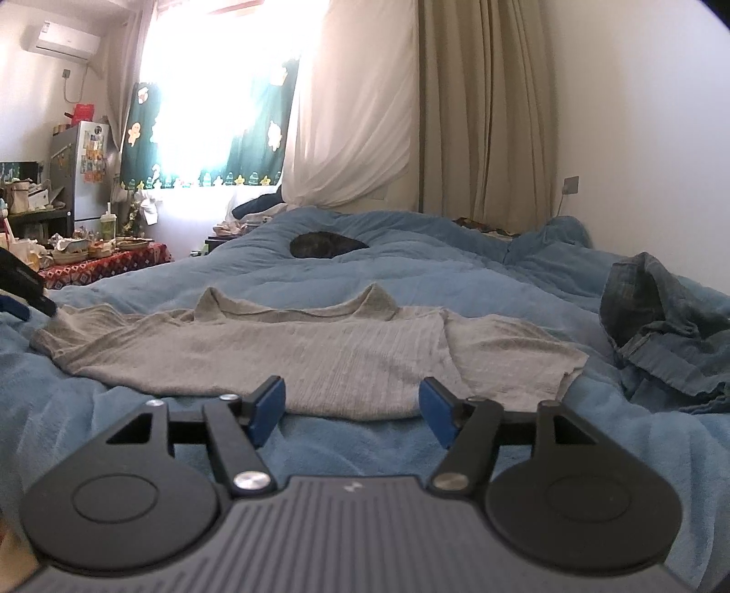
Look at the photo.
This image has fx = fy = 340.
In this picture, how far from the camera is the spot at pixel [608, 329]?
Maybe 32.8 centimeters.
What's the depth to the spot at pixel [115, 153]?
It's 212.1 centimeters away.
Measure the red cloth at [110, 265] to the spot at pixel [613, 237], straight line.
209.5 centimeters
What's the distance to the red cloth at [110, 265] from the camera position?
The camera is 120.3 centimeters from the red cloth at [110, 265].
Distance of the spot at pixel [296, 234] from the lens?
About 146.5 centimeters.
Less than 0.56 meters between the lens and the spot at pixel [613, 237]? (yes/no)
no
